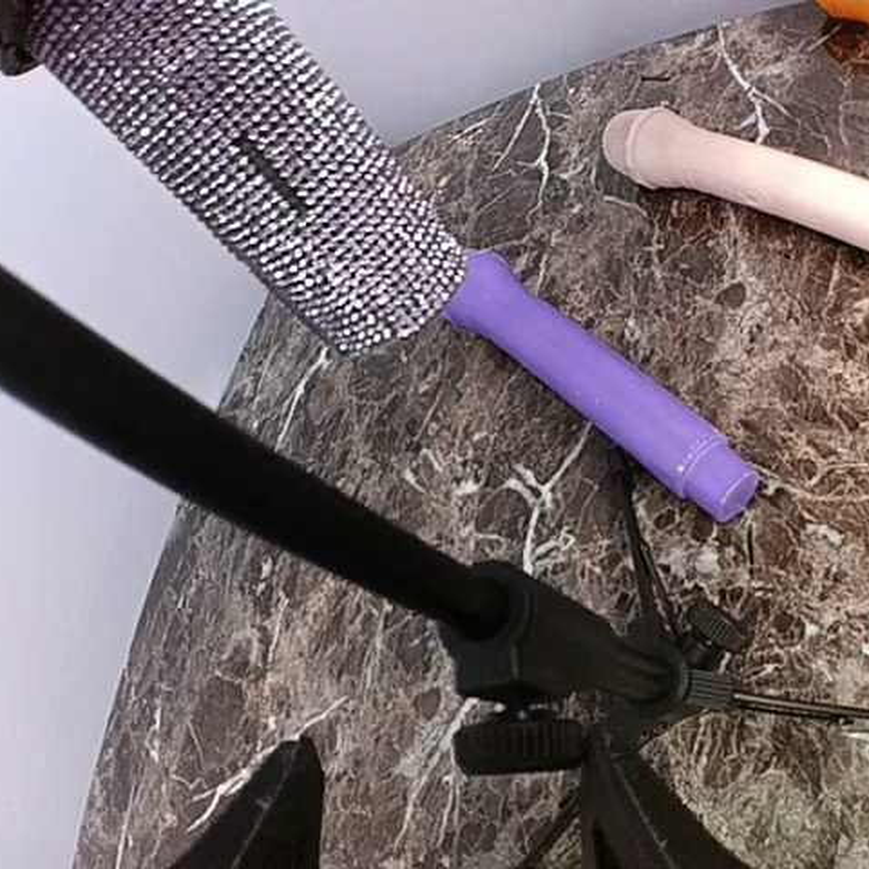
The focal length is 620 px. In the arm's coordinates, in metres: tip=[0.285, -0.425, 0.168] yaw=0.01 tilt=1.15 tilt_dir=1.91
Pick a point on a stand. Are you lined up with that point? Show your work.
Stand: at (525, 643)
Spot straight below the gripper: (460, 766)
Error right in the picture ≈ 0.016 m
Error up in the picture ≈ 0.018 m
Picture right, in the arm's axes = (cos(yaw), sin(yaw)) = (cos(0.01), sin(0.01)) = (1.000, 0.010)
Picture up, in the arm's axes = (-sin(yaw), cos(yaw)) = (-0.010, 1.000)
Move = error right × picture right + error up × picture up = 0.016 × (1.000, 0.010) + 0.018 × (-0.010, 1.000) = (0.016, 0.018) m
New position = tip + move = (0.285, -0.425) + (0.016, 0.018) = (0.301, -0.407) m
Length of the move = √(0.016² + 0.018²) = 0.024 m
Lined up (within 0.02 m)? 0.024 ≥ 0.02, so no
